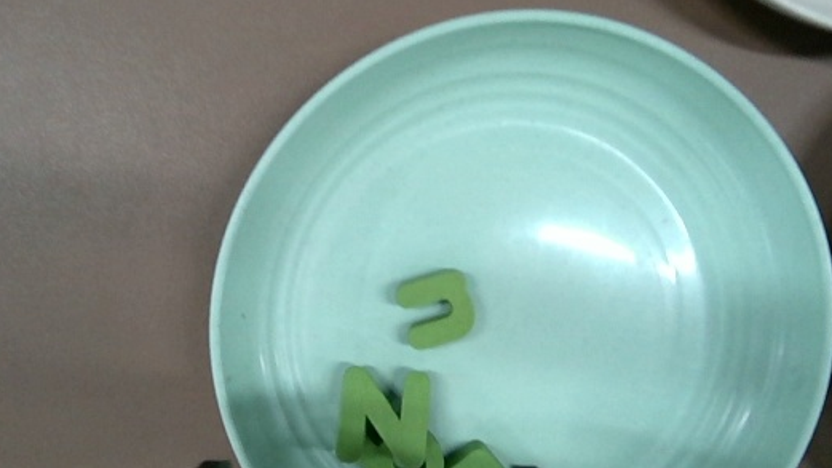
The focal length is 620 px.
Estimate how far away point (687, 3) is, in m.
0.213
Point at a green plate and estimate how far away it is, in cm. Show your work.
Location: (625, 218)
Opposite edges: (218, 396), (821, 227)
Apparent size = √((821 - 218)² + (396 - 227)²) = 626 px
Real size ≈ 19.5 cm
Depth = focal length × real size / apparent size = 620 × 19.5 / 626 = 19.3 cm
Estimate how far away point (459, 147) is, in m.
0.208
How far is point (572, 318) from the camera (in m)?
0.217
